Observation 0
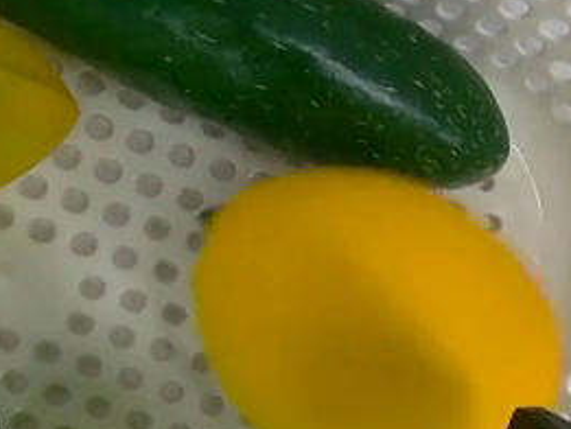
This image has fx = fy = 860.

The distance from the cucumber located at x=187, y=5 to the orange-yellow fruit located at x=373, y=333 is 3.3 inches.
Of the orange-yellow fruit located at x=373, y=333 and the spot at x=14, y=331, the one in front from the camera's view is the orange-yellow fruit located at x=373, y=333.
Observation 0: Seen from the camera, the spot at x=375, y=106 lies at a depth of 7.9 inches.
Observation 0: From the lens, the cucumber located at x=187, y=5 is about 7.7 inches away.
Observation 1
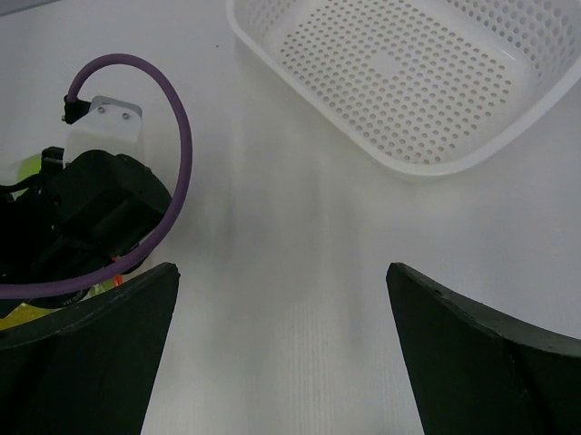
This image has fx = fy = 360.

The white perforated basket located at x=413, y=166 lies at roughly 12.0 inches from the camera.
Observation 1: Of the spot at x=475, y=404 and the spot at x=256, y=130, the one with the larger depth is the spot at x=256, y=130.
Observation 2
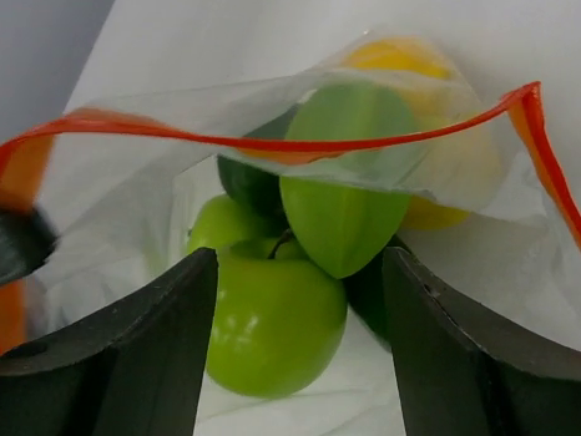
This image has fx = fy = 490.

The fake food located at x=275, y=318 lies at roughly 8.5 inches from the camera.
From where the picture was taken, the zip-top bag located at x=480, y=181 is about 10.4 inches away.
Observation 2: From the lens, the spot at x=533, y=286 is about 10.1 inches away.
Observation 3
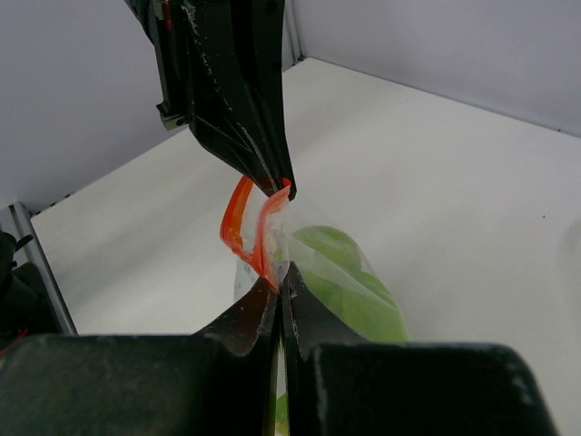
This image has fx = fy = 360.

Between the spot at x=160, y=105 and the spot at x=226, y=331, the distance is 8.0 inches.
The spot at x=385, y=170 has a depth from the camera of 21.8 inches.
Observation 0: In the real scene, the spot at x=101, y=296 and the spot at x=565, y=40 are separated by 5.4 inches, point to point.
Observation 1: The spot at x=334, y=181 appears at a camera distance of 16.2 inches.
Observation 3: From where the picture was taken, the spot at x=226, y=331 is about 3.1 inches away.
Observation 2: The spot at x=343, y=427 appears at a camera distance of 12.2 inches.
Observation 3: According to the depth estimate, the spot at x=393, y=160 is 22.2 inches from the camera.
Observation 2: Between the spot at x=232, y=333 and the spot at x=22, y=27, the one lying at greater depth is the spot at x=22, y=27.
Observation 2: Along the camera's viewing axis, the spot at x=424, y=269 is 4.9 inches out.
